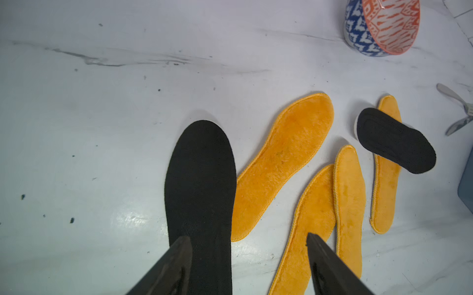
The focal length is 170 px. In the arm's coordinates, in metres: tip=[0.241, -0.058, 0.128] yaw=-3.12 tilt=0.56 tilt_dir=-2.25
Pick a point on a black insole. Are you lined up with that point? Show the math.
Black insole: at (201, 176)
Going straight down, the gripper lands at: (209, 190)
Gap right in the picture ≈ -0.010 m
Gap up in the picture ≈ 0.015 m
Picture right, in the arm's axes = (cos(yaw), sin(yaw)) = (cos(-3.12), sin(-3.12)) = (-1.000, -0.022)
Picture up, in the arm's axes = (-sin(yaw), cos(yaw)) = (0.022, -1.000)
Move = gap right × picture right + gap up × picture up = -0.010 × (-1.000, -0.022) + 0.015 × (0.022, -1.000) = (0.010, -0.015) m
New position = tip + move = (0.241, -0.058) + (0.010, -0.015) = (0.251, -0.073) m
Distance to move = √(0.010² + (-0.015)²) = 0.018 m
Lined up (within 0.02 m)? 0.018 < 0.02, so yes
